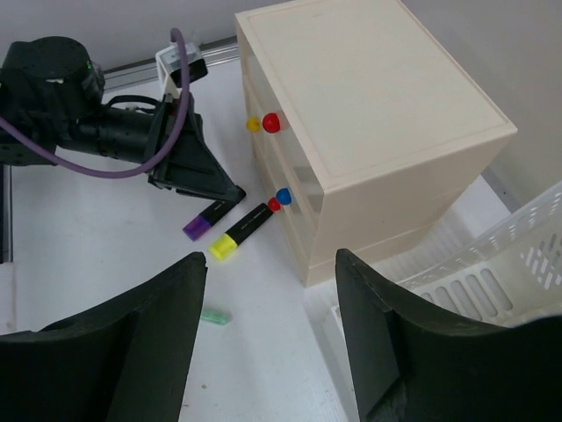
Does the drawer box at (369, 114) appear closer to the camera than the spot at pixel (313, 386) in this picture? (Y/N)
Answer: Y
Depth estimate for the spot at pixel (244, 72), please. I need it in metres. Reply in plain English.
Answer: The estimated depth of the spot at pixel (244, 72) from the camera is 0.400 m.
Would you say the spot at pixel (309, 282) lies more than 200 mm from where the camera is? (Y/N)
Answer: Y
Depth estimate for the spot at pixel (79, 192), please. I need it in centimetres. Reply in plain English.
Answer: Relative to the camera, the spot at pixel (79, 192) sits at a depth of 52.8 cm.
